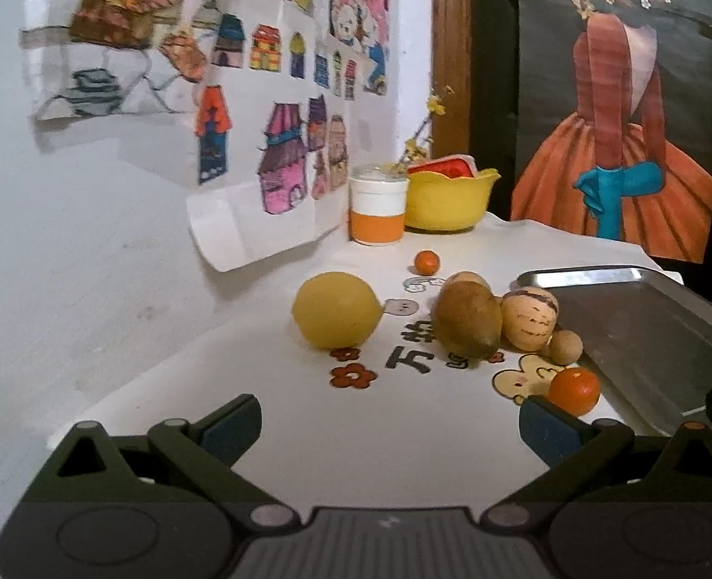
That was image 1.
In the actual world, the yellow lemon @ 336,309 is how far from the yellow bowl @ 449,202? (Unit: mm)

386

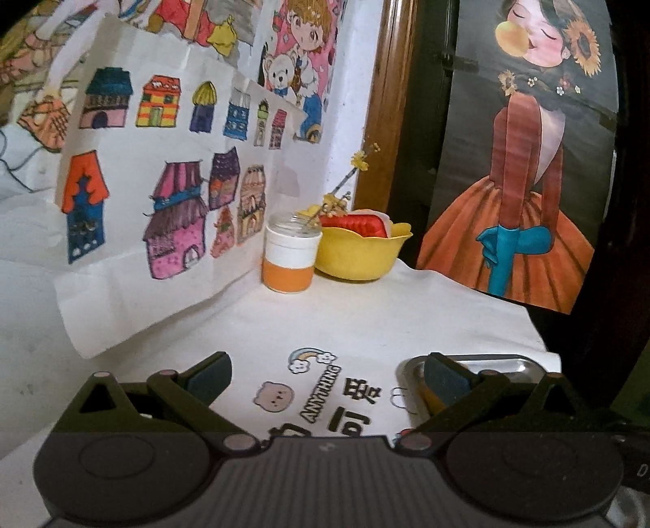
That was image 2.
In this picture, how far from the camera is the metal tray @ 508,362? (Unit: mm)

328

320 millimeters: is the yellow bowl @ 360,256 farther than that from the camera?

yes

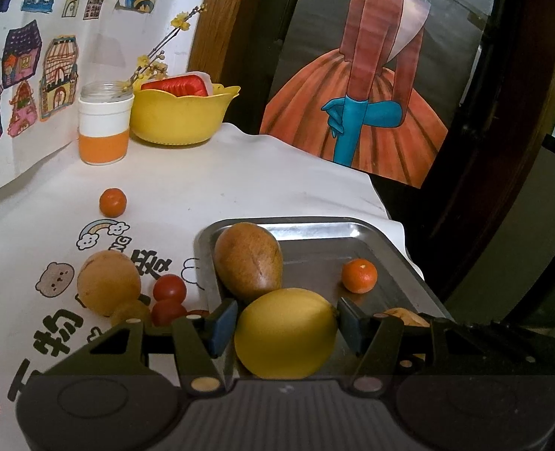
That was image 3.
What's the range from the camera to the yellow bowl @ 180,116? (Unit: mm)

370

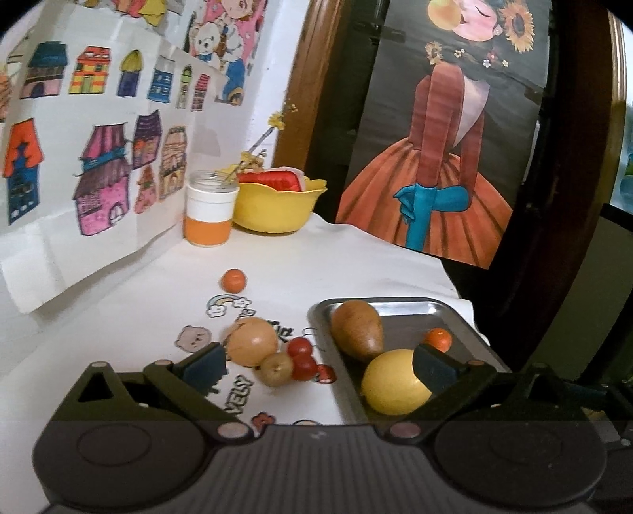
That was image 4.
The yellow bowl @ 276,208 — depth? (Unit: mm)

486

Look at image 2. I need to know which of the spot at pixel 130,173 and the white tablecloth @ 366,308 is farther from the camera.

white tablecloth @ 366,308

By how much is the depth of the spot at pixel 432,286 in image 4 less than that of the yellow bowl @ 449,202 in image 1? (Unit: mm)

93

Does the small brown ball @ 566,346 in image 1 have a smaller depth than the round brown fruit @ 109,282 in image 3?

no

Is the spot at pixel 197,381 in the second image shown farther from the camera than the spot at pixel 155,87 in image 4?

no

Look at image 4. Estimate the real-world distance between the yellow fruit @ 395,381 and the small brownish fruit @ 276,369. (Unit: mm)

95

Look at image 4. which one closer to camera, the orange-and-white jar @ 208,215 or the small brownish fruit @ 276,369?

small brownish fruit

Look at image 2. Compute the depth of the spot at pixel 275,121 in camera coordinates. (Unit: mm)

382

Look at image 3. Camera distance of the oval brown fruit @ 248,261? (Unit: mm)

189

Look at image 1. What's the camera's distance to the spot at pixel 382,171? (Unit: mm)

572

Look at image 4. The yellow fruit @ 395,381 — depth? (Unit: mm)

212

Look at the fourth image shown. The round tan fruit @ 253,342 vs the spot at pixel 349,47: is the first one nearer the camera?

yes

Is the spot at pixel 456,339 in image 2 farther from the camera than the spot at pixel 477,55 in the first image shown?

no

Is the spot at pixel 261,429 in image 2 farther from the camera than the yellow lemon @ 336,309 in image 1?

no

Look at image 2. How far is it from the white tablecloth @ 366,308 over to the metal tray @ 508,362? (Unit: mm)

224

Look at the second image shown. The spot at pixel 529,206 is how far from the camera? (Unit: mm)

729

